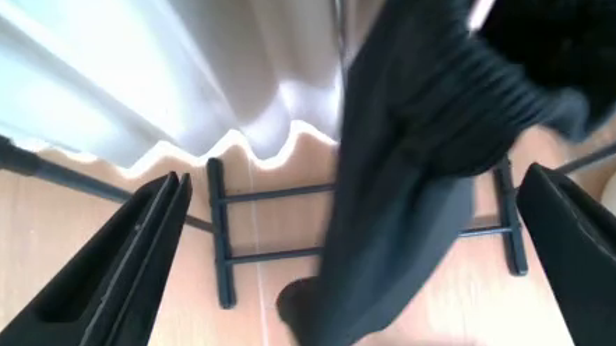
**Question:** Find the depth of pixel [111, 147]. In cm, please. Roughly is fine.
**Answer:** 119

**Question:** Tell me the distance from the viewpoint to pixel [467, 288]. In cm, please. Roughly is fine.
**Answer:** 116

**Question:** Pixel [326, 36] and pixel [482, 274]: which is further from the camera?
**Answer:** pixel [482, 274]

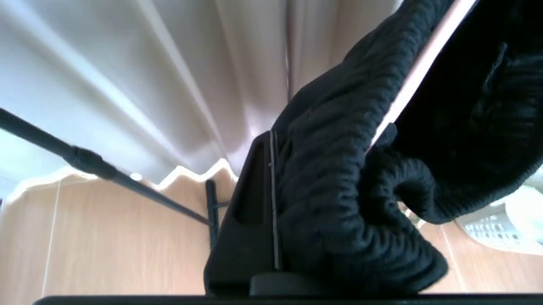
**Question:** Find the depth of pixel [268, 93]. In cm, please. Roughly is fine.
**Answer:** 84

**Question:** Tell me the distance from the viewpoint to pixel [224, 183]. In cm, please. Roughly is fine.
**Answer:** 130

**Question:** Pixel [205, 238] and pixel [19, 64]: which is further from the camera?
**Answer:** pixel [205, 238]

